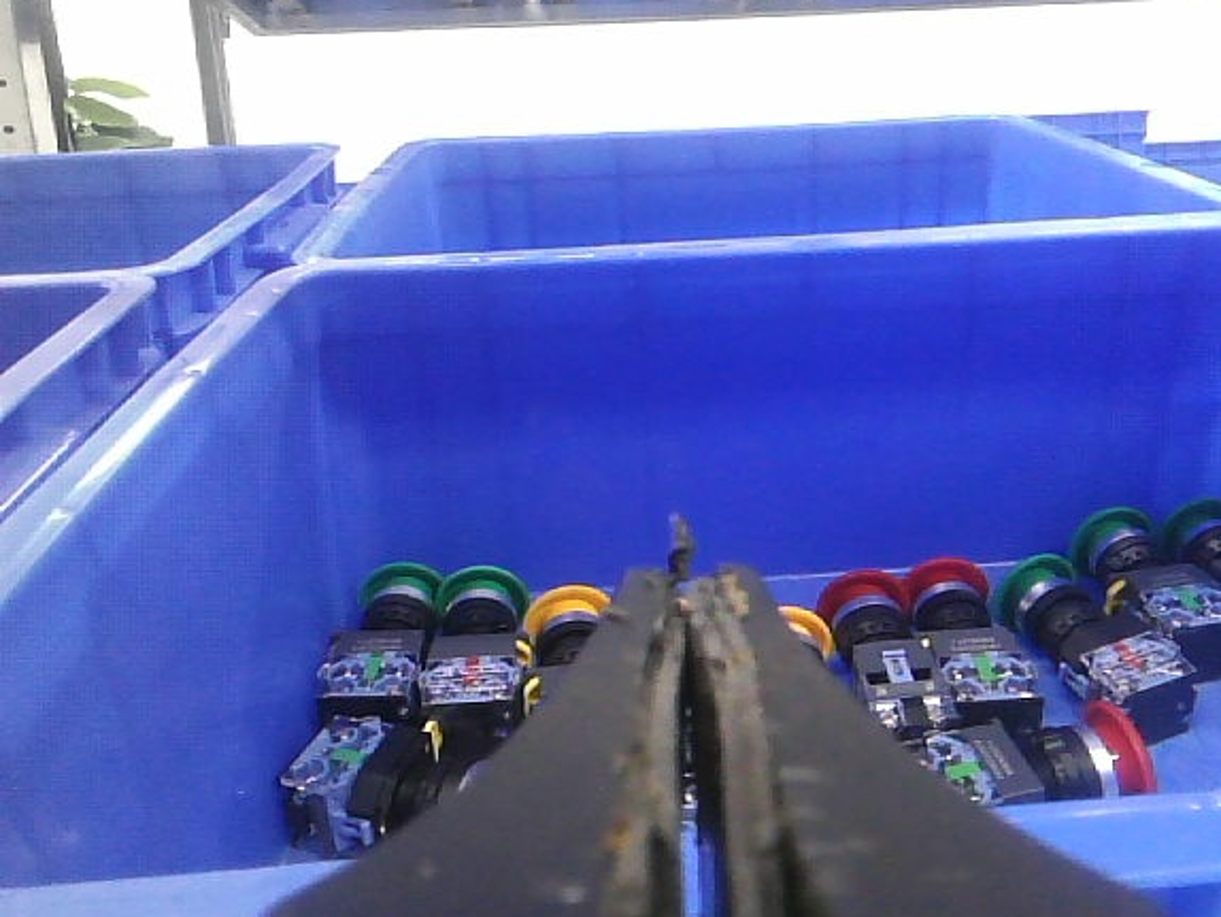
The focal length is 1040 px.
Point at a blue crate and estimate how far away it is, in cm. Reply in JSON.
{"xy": [758, 181], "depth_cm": 73.7}
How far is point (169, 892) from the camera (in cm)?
14.4
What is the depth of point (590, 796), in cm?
7.3
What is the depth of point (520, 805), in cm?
7.2
